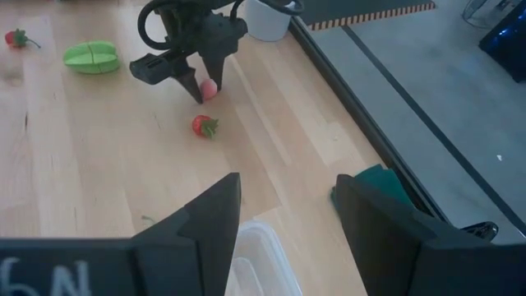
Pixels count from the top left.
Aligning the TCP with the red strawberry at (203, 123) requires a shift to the left.
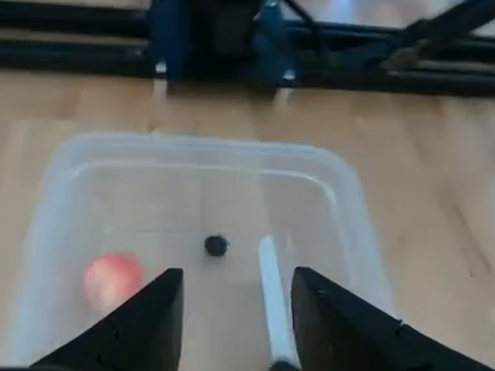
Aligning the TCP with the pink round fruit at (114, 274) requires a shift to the left.
